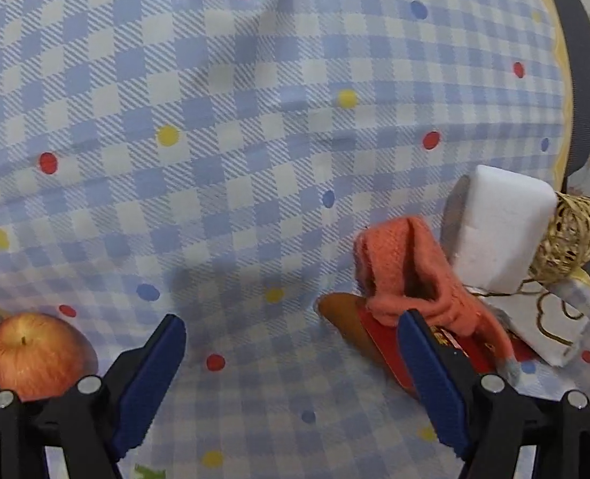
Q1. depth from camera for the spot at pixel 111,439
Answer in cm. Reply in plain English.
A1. About 5.7 cm.

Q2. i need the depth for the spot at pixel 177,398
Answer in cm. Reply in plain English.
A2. Depth: 19.9 cm.

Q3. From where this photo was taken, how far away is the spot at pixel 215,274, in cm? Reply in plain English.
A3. Somewhere near 20.2 cm.

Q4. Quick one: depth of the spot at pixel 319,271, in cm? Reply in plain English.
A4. Somewhere near 24.4 cm.

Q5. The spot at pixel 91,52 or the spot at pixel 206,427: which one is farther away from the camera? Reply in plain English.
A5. The spot at pixel 206,427 is the more distant one.

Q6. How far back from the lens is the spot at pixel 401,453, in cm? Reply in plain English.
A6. Maybe 15.0 cm.

